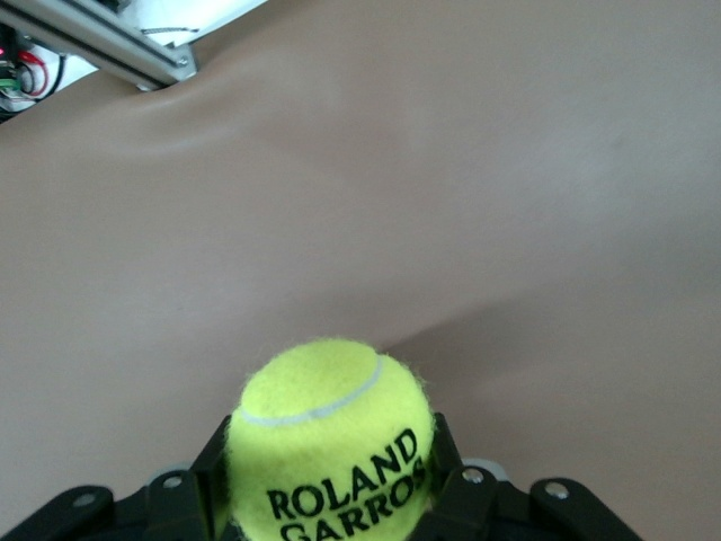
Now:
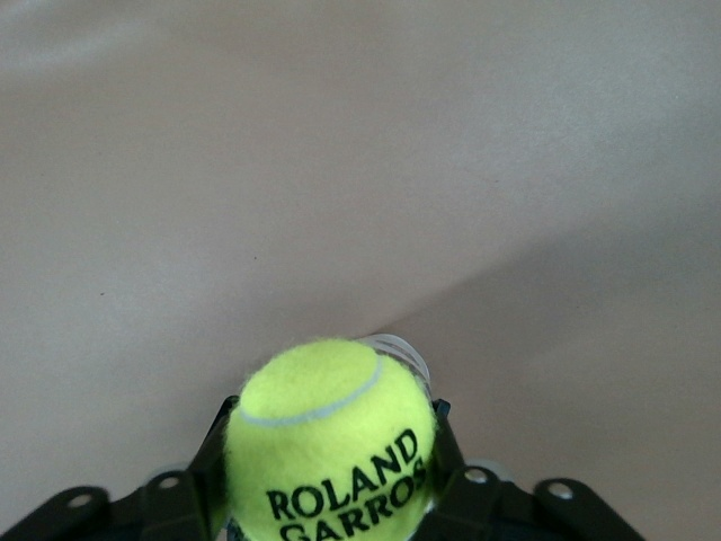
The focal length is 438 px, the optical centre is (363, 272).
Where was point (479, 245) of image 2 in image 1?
[451, 298]
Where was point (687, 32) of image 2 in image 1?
[613, 155]
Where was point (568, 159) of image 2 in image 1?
[520, 241]
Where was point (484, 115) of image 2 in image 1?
[460, 204]
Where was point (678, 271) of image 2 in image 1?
[600, 330]
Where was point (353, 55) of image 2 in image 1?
[368, 155]
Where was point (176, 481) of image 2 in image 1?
on the gripper
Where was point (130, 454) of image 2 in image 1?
[190, 426]
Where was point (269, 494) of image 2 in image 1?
moved
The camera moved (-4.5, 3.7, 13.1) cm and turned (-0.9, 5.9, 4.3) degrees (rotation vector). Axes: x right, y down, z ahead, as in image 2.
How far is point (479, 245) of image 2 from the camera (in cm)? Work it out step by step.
In image 1: (451, 298)
Lens distortion: small
Without the rotation = (451, 298) rotated by (0.9, -5.9, -4.3) degrees = (406, 286)
Parallax in x = 406 - 479 = -73 px
Pixels from centre = 406 - 363 = 43 px
Depth = (focal length * move right - pixels from centre * move ahead) / parallax = (438 * (-4.5) - 43 * 13.1) / (-73) = (-1971 - 563.3) / (-73) = -2534.3 / (-73) = 34.7 cm
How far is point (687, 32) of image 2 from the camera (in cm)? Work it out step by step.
In image 1: (613, 155)
Lens distortion: small
Without the rotation = (613, 155) rotated by (0.9, -5.9, -4.3) degrees = (548, 138)
Parallax in x = 548 - 687 = -139 px
Pixels from centre = 548 - 363 = 185 px
Depth = (focal length * move right - pixels from centre * move ahead) / parallax = (438 * (-4.5) - 185 * 13.1) / (-139) = (-1971 - 2423.5) / (-139) = -4394.5 / (-139) = 31.6 cm
